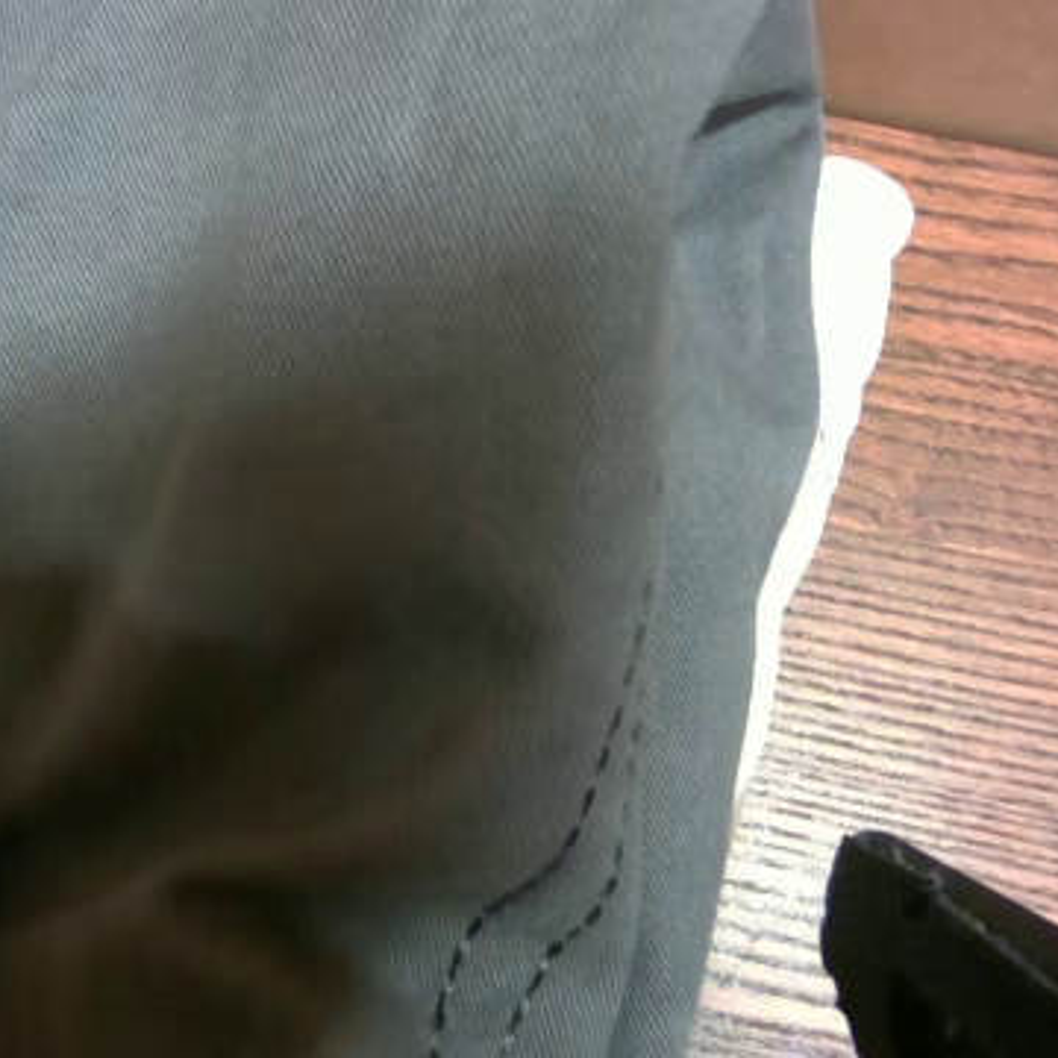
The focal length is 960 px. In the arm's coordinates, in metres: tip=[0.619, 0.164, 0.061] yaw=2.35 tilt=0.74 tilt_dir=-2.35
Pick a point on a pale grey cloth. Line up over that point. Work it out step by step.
Pale grey cloth: pixel (130, 386)
Spot straight below the gripper: (382, 869)
Offset right in the picture ≈ -0.024 m
Offset up in the picture ≈ 0.043 m
Picture right, in the arm's axes = (cos(yaw), sin(yaw)) = (cos(2.35), sin(2.35)) = (-0.703, 0.711)
Picture up, in the arm's axes = (-sin(yaw), cos(yaw)) = (-0.711, -0.703)
Move = offset right · picture right + offset up · picture up = -0.024 · (-0.703, 0.711) + 0.043 · (-0.711, -0.703) = (-0.014, -0.047) m
Target = tip + move = (0.619, 0.164) + (-0.014, -0.047) = (0.605, 0.117) m
Length of the move = √((-0.014)² + (-0.047)²) = 0.049 m
Lined up before the move (within 0.02 m)? 0.049 ≥ 0.02, so no
